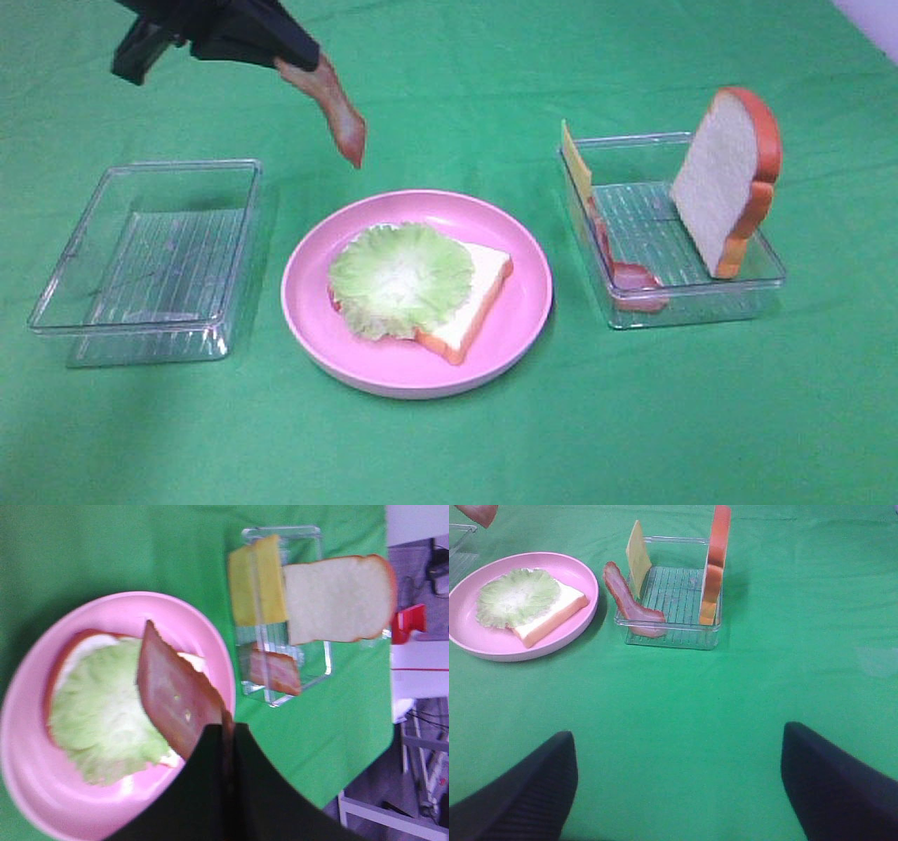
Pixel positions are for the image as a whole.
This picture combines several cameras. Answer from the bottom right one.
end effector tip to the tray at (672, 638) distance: 34cm
